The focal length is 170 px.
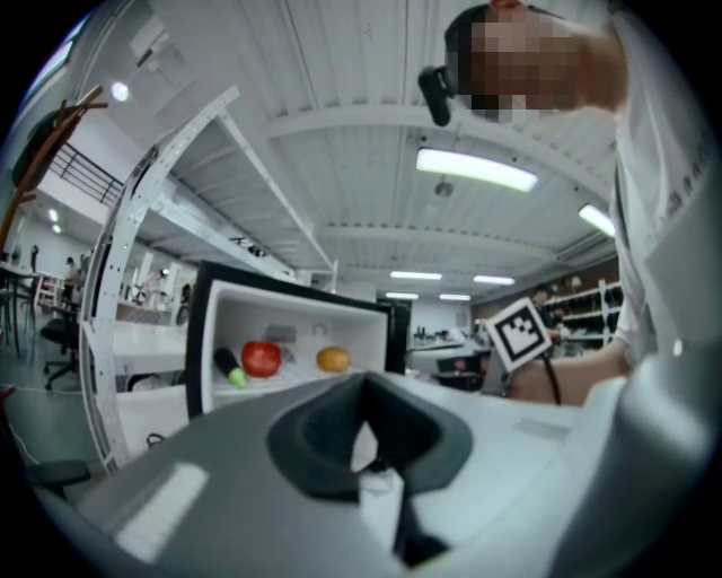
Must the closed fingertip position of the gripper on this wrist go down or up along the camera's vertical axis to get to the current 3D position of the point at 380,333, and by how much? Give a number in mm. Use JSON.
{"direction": "down", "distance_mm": 62}

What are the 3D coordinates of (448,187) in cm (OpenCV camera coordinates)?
(81.7, -96.6, 138.5)

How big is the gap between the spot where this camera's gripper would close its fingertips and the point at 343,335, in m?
0.424

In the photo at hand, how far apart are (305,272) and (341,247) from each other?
1.643 metres

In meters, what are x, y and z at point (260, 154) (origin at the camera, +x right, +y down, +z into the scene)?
(-0.958, -1.261, 1.196)

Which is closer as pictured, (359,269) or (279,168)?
(279,168)

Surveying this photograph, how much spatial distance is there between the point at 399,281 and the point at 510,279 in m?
3.225

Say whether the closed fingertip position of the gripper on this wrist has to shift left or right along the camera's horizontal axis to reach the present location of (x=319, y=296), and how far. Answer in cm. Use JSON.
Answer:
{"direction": "left", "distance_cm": 8.4}

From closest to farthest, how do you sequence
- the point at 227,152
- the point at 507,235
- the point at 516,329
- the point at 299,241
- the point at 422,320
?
the point at 516,329
the point at 227,152
the point at 299,241
the point at 507,235
the point at 422,320

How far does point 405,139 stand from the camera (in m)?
1.272

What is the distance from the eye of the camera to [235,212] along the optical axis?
3.137ft

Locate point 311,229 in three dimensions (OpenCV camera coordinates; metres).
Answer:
(-0.751, -0.877, 2.382)

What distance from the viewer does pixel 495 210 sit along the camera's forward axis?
6.474ft

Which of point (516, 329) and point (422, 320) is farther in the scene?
point (422, 320)

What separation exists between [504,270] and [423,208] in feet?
11.726

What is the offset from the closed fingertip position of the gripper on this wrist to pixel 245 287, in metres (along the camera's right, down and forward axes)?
(-0.167, -0.056, 0.095)

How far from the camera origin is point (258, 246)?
1411mm

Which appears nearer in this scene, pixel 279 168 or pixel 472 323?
pixel 279 168

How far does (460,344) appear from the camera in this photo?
0.230 meters

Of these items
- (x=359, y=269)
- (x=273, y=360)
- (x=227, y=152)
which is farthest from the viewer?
(x=359, y=269)

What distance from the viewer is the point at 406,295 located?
5599 millimetres

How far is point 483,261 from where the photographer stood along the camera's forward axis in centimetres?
361.8

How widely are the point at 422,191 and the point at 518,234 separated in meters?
2.109

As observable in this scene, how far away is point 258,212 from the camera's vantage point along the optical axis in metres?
0.969

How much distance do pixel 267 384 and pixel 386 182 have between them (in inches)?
87.26

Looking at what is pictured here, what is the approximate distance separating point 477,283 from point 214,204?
6.279 m

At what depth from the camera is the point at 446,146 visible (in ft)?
4.134
